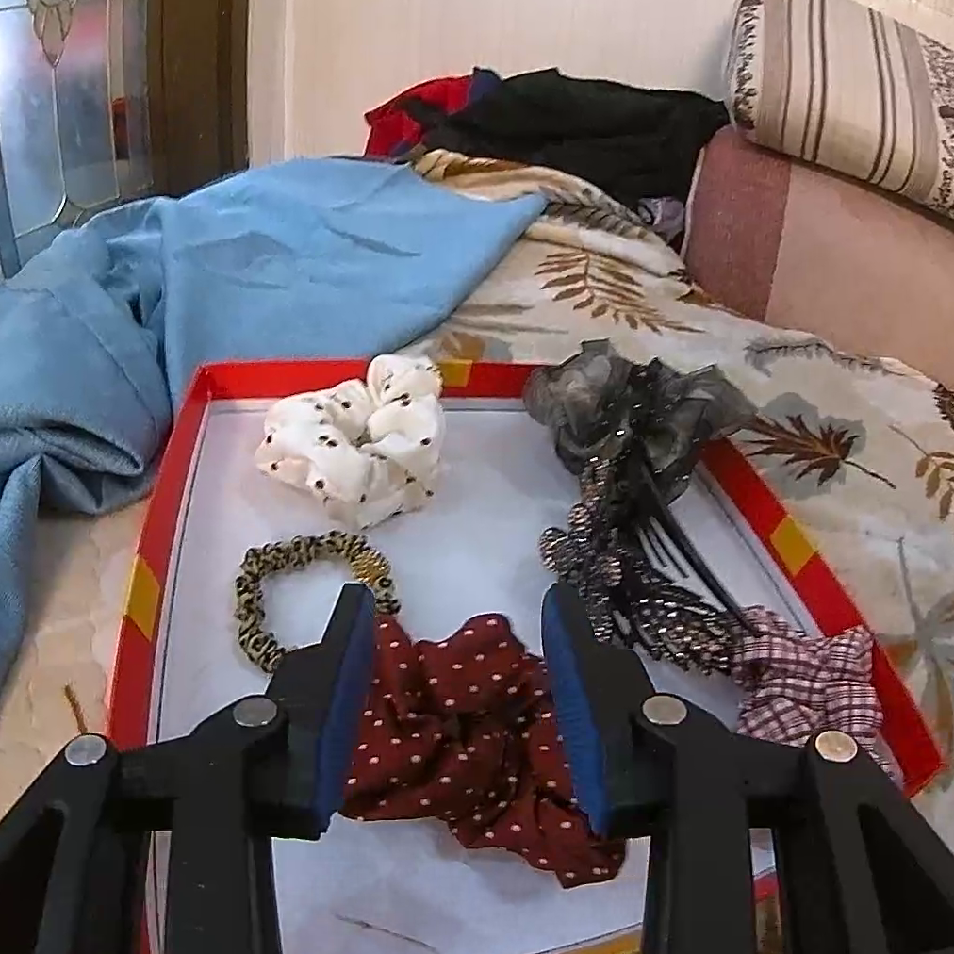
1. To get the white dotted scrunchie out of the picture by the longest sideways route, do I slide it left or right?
right
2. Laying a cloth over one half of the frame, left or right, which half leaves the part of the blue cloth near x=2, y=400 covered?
left
